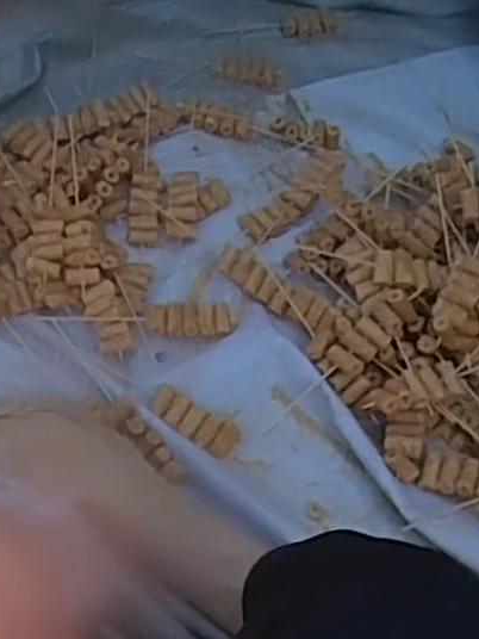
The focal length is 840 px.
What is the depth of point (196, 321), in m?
0.923
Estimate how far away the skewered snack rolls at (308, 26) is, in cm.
122.4
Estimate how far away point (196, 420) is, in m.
0.869
